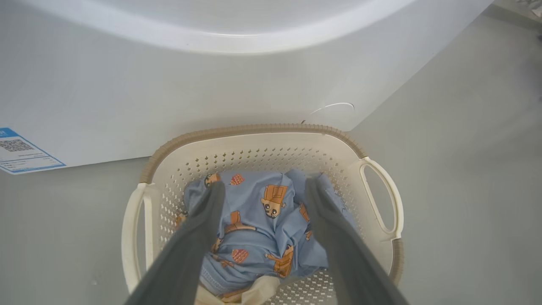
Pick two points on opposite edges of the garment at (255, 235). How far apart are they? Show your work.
True size ≈ 13.0 cm
Edge pixels: (241, 170), (264, 275)
Apparent size = √((264 - 241)² + (275 - 170)²) = 107 px
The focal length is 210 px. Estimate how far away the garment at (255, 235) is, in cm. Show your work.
Depth = focal length · true size / apparent size = 210 · 13.0 / 107 = 25.5 cm
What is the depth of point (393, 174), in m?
0.455
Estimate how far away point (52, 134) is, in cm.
21.4
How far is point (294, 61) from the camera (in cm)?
21.8
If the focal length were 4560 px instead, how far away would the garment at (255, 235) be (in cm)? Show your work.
Depth = focal length · true size / apparent size = 4560 · 13.0 / 107 = 554.0 cm
